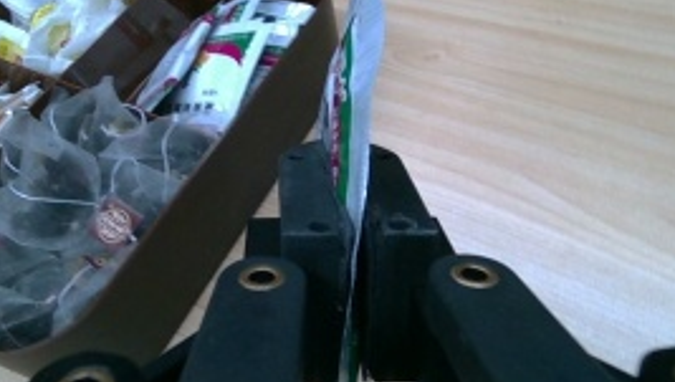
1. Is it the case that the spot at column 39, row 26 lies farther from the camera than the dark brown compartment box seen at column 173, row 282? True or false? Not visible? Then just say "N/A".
true
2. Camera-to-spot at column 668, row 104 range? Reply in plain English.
Looking through the camera, the spot at column 668, row 104 is about 11.4 inches away.
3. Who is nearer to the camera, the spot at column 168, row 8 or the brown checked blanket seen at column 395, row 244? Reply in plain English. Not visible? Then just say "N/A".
N/A
